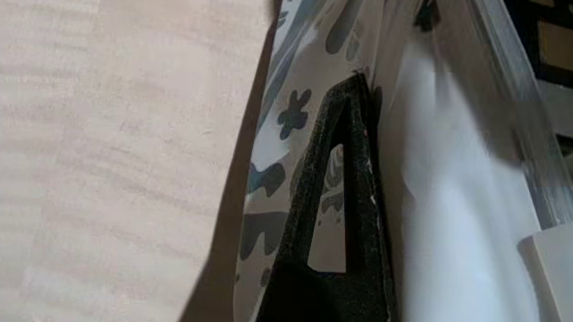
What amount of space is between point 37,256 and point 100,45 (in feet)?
0.27

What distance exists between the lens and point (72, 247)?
20.0cm

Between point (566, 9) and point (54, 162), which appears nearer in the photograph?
point (54, 162)

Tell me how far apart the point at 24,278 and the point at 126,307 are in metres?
0.03

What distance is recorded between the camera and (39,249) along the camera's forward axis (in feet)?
0.65

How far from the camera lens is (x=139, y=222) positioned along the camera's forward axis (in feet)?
0.69

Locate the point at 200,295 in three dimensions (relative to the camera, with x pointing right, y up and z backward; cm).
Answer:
(-2.9, -4.6, -20.6)

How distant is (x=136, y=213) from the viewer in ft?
0.69

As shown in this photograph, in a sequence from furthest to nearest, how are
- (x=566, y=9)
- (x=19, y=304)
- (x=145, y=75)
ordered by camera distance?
1. (x=566, y=9)
2. (x=145, y=75)
3. (x=19, y=304)

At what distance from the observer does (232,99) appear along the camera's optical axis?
0.771 feet

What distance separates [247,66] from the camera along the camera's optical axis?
24.2 cm

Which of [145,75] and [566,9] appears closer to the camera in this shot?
[145,75]

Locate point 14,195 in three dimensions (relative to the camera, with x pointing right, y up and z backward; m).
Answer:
(-0.090, -0.011, -0.200)

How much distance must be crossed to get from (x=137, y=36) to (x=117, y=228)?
0.253 feet

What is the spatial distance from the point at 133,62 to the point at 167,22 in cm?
2.3

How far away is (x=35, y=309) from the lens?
0.625 ft

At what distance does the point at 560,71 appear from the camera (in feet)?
1.71

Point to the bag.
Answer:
(460, 233)
